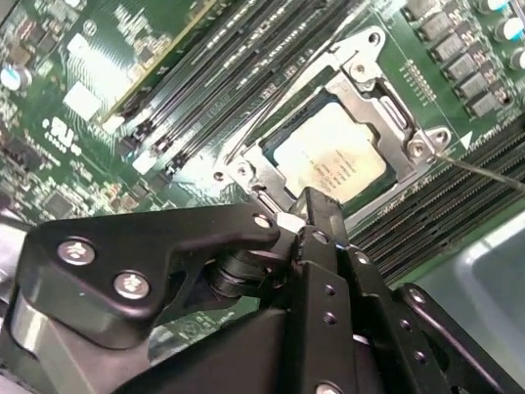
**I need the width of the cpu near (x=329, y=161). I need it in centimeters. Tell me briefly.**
Edge to edge, the cpu near (x=329, y=161) spans 4.8 centimeters.

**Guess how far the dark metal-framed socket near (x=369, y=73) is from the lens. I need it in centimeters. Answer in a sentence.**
From where the picture was taken, the dark metal-framed socket near (x=369, y=73) is about 17.0 centimeters away.

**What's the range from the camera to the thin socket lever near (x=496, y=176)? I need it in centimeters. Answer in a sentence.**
The distance between the lens and the thin socket lever near (x=496, y=176) is 19.2 centimeters.

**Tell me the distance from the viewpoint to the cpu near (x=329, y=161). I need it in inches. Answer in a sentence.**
The estimated depth of the cpu near (x=329, y=161) from the camera is 7.2 inches.

